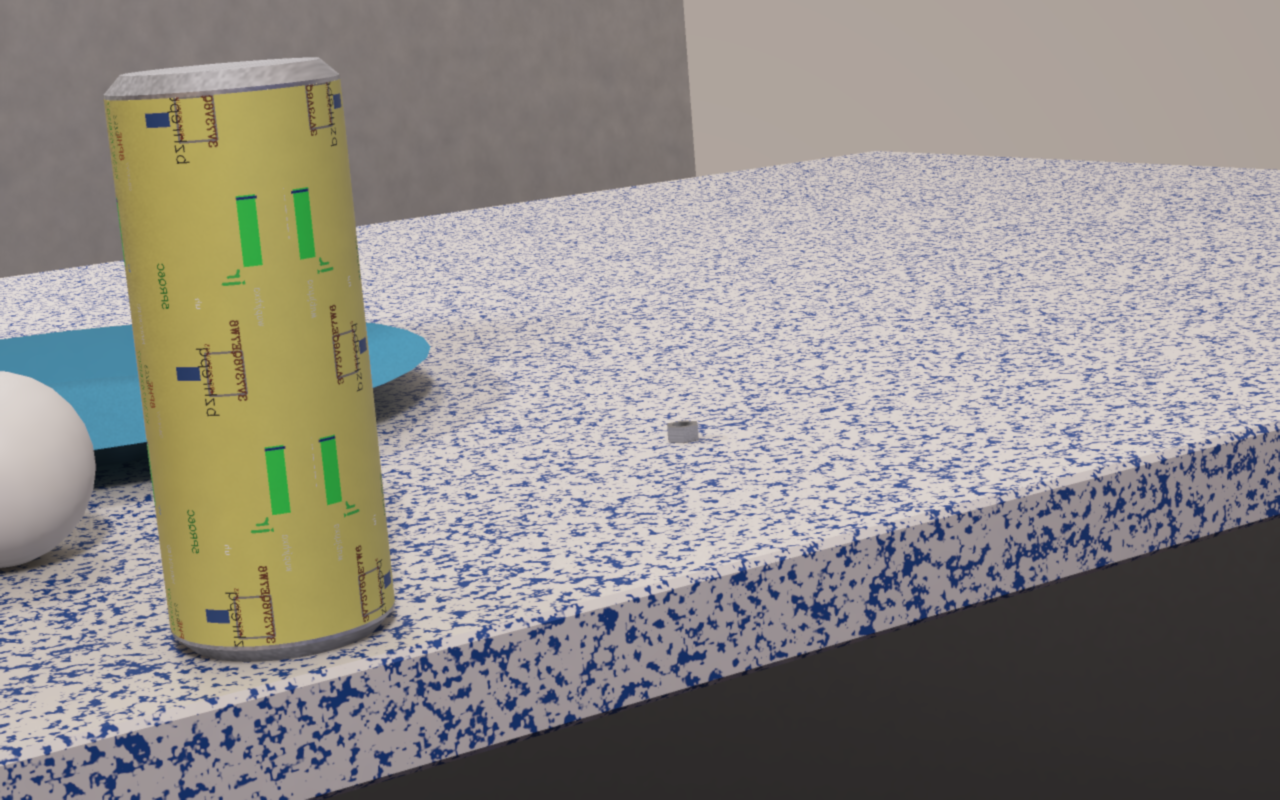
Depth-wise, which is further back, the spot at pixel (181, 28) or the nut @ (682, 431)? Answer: spot at pixel (181, 28)
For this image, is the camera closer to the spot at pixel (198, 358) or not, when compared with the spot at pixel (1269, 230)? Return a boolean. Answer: true
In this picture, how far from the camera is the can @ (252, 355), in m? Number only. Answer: 0.485
